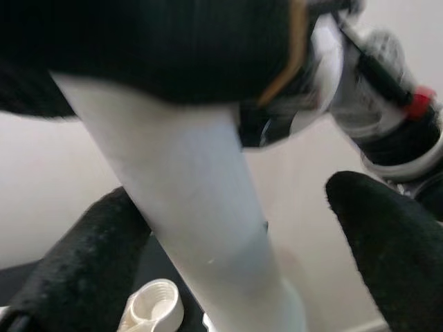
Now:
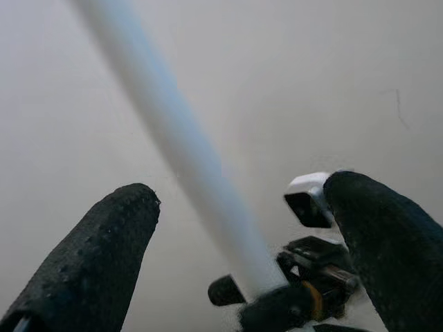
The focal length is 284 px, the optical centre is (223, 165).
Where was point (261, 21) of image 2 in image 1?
out of view
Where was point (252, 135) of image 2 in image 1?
out of view
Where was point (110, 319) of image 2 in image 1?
on the gripper
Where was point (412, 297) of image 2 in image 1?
on the gripper
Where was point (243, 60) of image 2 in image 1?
out of view
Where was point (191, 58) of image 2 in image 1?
out of view
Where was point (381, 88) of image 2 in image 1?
out of view
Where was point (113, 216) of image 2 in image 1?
on the gripper
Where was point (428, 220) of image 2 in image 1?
on the gripper
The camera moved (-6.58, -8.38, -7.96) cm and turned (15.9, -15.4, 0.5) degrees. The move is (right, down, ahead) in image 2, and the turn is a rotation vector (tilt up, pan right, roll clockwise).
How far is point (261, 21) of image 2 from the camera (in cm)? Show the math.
Match in image 1: out of view, so can't triangulate
Depth by eye ~ 46.2 cm
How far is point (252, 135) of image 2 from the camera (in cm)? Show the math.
Match in image 1: out of view, so can't triangulate
Depth by eye ~ 50.5 cm
